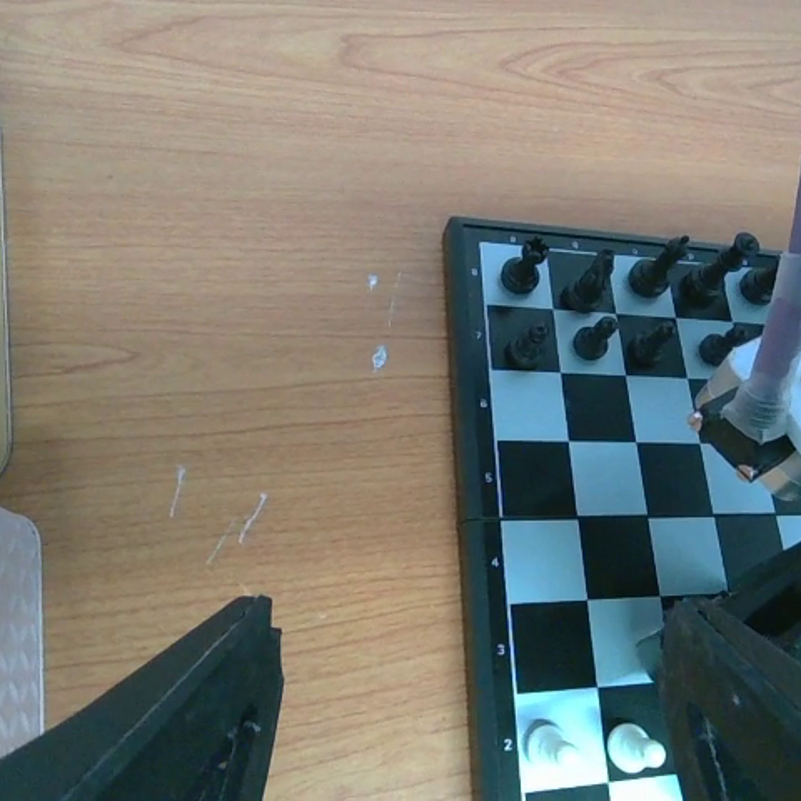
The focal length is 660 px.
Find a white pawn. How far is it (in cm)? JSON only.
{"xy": [633, 751], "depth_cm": 23.0}
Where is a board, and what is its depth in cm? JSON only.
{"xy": [599, 518], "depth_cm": 26.7}
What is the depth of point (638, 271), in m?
0.31
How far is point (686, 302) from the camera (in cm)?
31.9
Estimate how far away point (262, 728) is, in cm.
9.5
